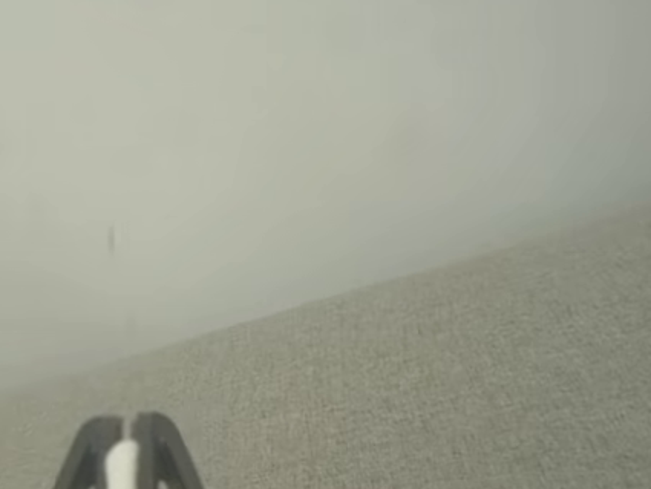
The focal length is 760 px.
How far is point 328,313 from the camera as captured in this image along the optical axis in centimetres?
33.8

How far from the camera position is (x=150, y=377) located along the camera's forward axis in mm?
327

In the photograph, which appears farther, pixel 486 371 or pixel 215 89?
pixel 215 89

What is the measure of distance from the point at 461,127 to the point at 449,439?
0.250 m

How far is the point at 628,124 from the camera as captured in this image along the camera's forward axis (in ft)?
1.496

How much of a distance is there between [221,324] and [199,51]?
0.165 m

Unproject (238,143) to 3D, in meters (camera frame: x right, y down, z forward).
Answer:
(-0.050, -0.057, 0.450)

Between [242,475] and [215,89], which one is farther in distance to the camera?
[215,89]

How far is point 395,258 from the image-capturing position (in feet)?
1.580

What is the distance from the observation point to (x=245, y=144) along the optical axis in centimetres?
45.0

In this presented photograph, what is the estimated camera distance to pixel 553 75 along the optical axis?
0.444 meters

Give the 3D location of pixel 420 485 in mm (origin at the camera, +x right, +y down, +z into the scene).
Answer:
(28, 68, 217)

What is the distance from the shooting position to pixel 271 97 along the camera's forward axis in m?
0.440

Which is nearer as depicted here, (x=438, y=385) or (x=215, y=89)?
(x=438, y=385)

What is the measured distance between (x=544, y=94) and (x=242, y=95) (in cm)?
15.6

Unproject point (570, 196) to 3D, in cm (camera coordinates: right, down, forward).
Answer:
(13.2, -2.3, 47.0)

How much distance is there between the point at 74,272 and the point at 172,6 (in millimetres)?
168

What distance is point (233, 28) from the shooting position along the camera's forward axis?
42.5 cm

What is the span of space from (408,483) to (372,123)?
0.869 feet

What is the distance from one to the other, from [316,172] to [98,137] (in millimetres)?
127

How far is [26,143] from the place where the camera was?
0.443m
